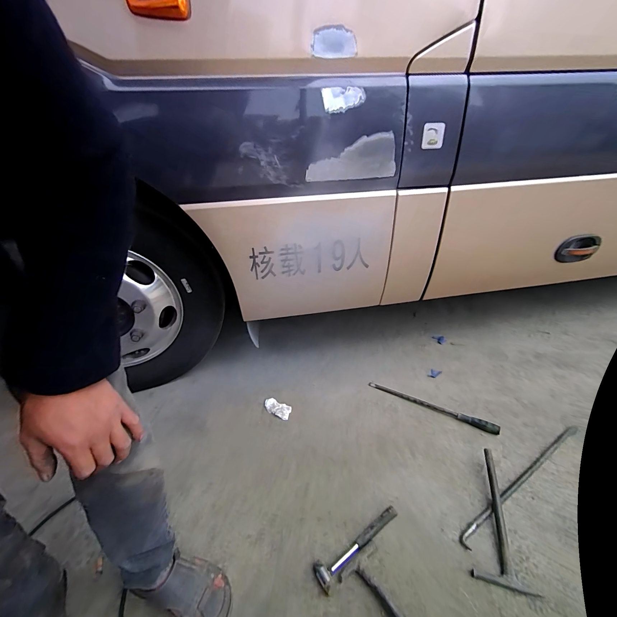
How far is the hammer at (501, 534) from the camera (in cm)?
70.1
